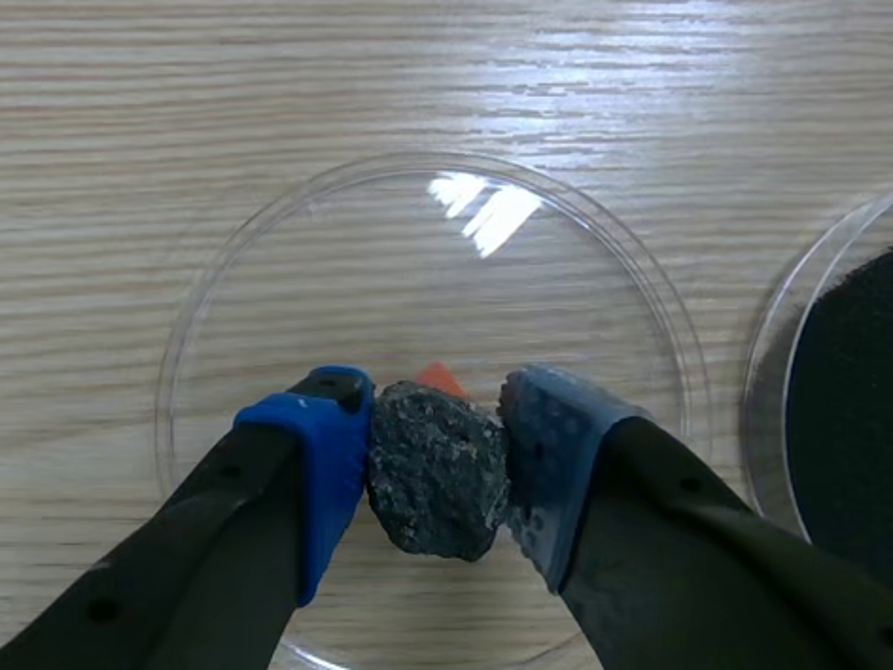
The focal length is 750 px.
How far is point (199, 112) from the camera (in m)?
0.13
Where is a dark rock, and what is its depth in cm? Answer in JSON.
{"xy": [436, 457], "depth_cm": 12.9}
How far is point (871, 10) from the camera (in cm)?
13.5
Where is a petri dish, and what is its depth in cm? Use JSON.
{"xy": [398, 264], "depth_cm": 13.2}
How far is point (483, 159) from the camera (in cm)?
13.3
